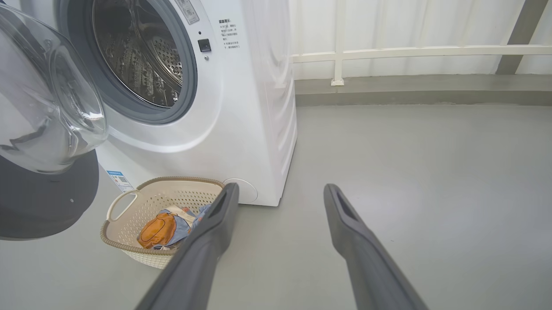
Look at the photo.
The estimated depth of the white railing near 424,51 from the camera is 44 in.
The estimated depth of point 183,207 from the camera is 25 in.
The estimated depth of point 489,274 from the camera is 17 in.
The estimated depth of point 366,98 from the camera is 47 in.
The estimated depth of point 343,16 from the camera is 45 in.
